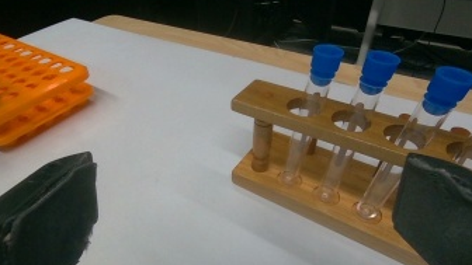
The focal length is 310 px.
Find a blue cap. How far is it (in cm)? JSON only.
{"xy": [453, 82], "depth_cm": 13.6}
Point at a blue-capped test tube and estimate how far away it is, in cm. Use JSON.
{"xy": [381, 62], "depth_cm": 15.5}
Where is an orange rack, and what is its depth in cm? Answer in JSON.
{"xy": [42, 90], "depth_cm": 31.5}
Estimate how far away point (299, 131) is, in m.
0.189
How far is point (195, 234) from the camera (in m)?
0.228
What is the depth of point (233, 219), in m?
0.237
